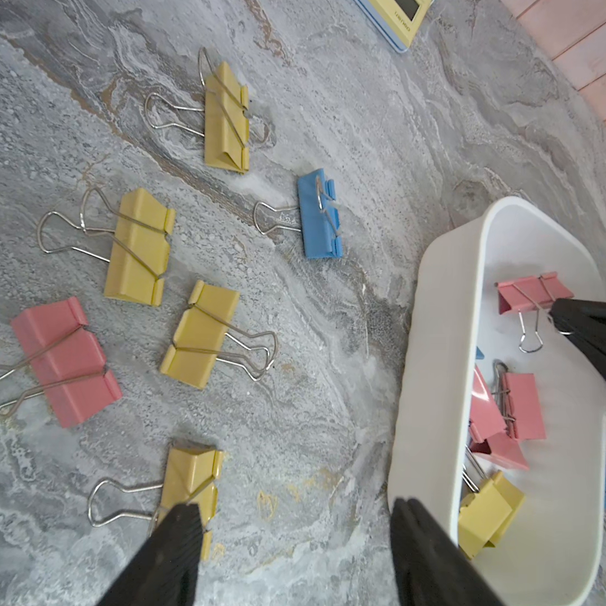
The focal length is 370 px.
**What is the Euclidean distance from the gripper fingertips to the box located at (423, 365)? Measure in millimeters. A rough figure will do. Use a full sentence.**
From the fingertips, the distance to the box located at (423, 365) comes to 175 millimetres.

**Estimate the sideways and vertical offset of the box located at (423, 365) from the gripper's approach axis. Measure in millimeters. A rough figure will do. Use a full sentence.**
The alignment correction needed for the box located at (423, 365) in the end effector's frame is 85 millimetres right and 59 millimetres down.

